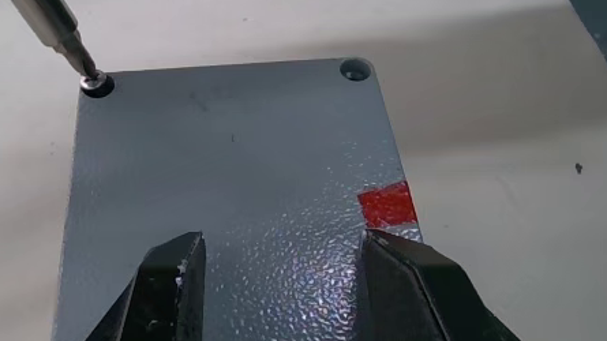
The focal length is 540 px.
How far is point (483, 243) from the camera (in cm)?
16.1
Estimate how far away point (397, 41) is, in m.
0.21
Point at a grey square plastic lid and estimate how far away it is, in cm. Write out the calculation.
Location: (254, 156)
Opposite edges: (69, 197), (362, 230)
Apparent size = sqrt((362 - 69)^2 + (230 - 197)^2) = 295 px
True size ≈ 6.0 cm
Distance from the camera = focal length * true size / apparent size = 540 * 6.0 / 295 = 11.0 cm
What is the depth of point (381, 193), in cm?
11.1
